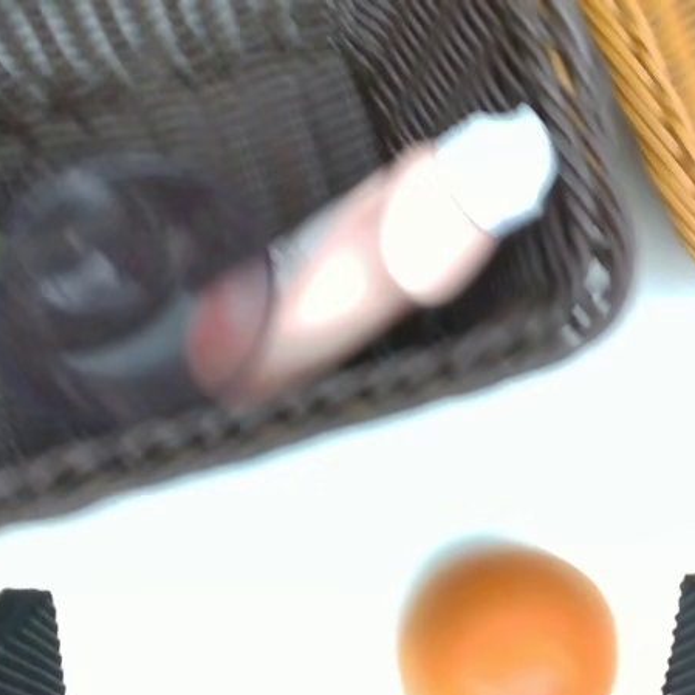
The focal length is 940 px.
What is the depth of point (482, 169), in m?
0.22
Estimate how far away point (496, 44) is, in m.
0.25
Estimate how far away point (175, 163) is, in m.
0.33
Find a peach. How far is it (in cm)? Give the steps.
Location: (508, 638)
Opposite edges: (398, 644), (615, 644)
Size in the image = 615 - 398 = 217 px
Actual size ≈ 6.1 cm
Distance from the camera = focal length · actual size / size in the image = 940 · 6.1 / 217 = 26.4 cm
